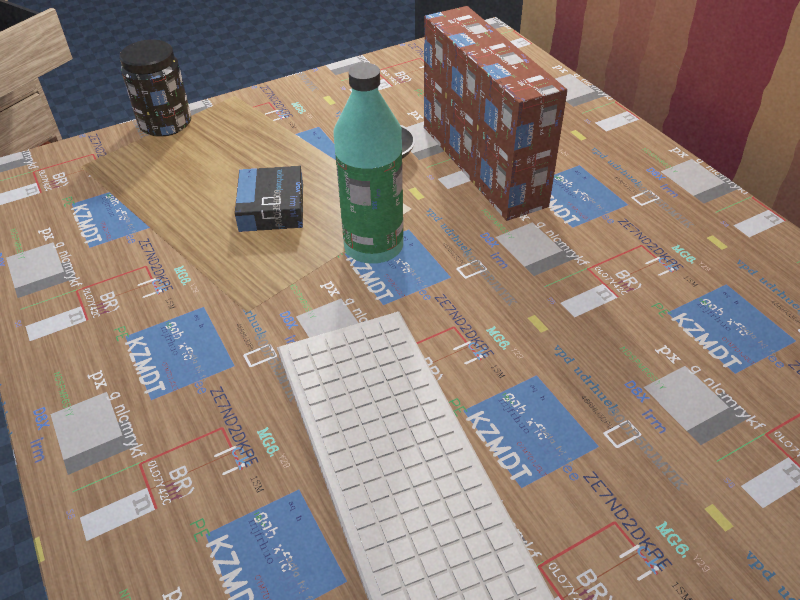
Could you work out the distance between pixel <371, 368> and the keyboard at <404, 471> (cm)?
11.6
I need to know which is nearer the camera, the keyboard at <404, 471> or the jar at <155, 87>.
keyboard
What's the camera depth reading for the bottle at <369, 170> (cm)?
76.0
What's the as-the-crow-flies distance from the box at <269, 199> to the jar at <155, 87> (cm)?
24.2
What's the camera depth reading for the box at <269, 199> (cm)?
88.8
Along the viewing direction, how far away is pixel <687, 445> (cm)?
67.9
